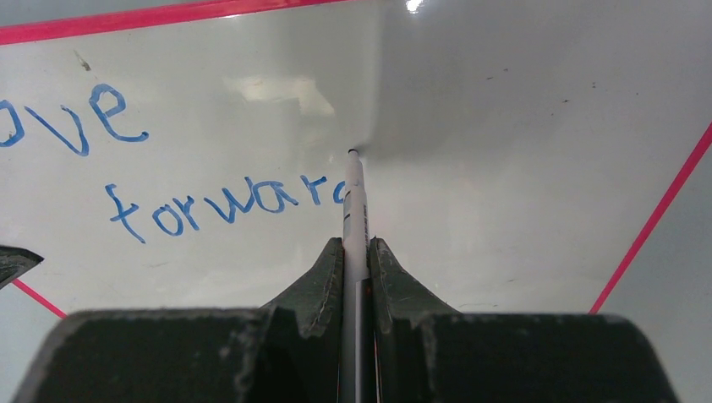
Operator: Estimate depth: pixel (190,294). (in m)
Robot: Around 0.270 meters.
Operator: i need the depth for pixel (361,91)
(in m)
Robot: Around 0.158 meters.
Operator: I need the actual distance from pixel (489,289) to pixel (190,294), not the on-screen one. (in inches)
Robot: Around 8.7 inches.
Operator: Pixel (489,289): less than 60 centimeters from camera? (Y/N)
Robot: Y.
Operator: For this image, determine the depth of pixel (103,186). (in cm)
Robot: Around 19.6 centimeters.
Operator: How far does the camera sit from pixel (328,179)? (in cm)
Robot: Around 19.3 centimeters.
